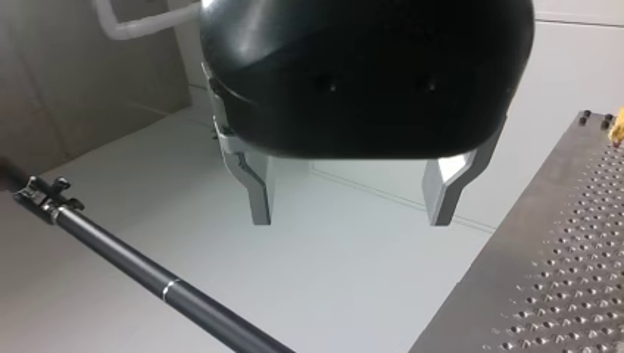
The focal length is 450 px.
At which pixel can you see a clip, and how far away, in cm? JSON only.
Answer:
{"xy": [43, 194], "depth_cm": 62.4}

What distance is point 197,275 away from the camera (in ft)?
4.853

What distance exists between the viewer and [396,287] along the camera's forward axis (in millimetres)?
1354

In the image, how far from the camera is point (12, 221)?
1.802 metres

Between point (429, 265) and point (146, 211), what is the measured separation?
1.120m

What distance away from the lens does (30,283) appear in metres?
1.484

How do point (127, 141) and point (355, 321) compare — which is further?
point (127, 141)

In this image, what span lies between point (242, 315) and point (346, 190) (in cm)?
69.0

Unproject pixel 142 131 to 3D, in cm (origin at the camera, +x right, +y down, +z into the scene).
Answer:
(-95.0, -31.9, 243.5)

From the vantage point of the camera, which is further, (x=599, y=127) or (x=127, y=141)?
(x=127, y=141)

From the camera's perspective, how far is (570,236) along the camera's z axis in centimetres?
47.1

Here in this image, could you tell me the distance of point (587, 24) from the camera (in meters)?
1.059

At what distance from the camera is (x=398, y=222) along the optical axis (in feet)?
5.266

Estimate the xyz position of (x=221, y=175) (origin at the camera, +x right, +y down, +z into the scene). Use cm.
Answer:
(-42.3, -6.5, 198.0)

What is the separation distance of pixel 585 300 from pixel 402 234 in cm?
115.2

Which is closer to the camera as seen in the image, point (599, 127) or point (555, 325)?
point (555, 325)

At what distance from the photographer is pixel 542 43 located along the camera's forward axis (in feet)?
3.757

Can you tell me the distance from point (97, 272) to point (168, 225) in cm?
30.1
